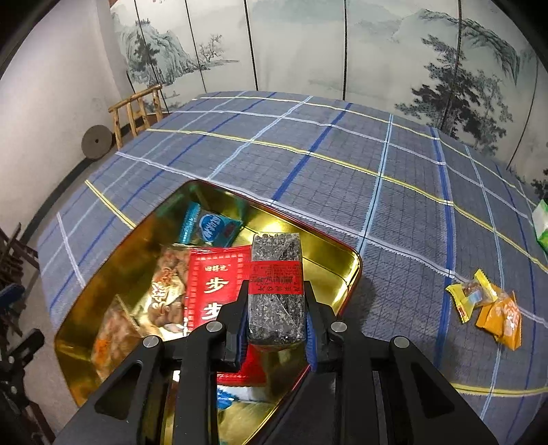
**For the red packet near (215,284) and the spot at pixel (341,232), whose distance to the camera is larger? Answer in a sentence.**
That's the spot at pixel (341,232).

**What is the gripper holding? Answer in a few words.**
A speckled grey block with a red band

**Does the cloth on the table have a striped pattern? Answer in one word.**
Yes

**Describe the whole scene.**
A black gripper holds a speckled grey block with a red band above an open container with a gold interior, which has several colourful packets inside. The container sits on a table covered in a dark cloth with blue, white and yellow stripes, and two more small packets lie on the right. Behind the table are pale panels with ink-style paintings of trees, and part of a wooden chair or stool.

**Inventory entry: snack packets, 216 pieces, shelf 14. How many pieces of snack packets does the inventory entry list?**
The entry lists 216 pieces.

